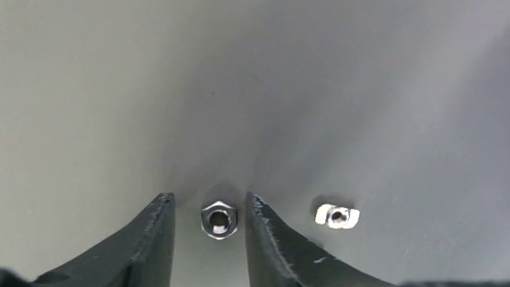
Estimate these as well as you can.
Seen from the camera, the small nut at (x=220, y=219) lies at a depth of 152 millimetres.
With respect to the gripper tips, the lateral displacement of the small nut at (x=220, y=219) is 5 millimetres right.
